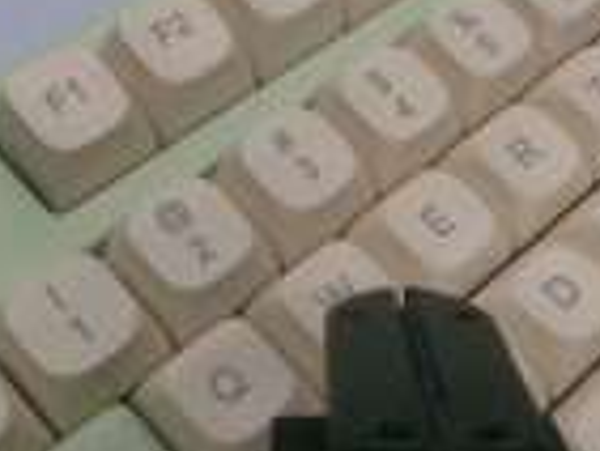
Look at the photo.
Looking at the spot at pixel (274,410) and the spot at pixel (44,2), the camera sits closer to the spot at pixel (274,410).
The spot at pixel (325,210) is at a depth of 12.8 centimetres.
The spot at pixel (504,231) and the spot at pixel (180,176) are 4.7 centimetres apart.
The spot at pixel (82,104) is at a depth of 13.0 centimetres.
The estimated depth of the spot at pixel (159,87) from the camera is 13.4 centimetres.
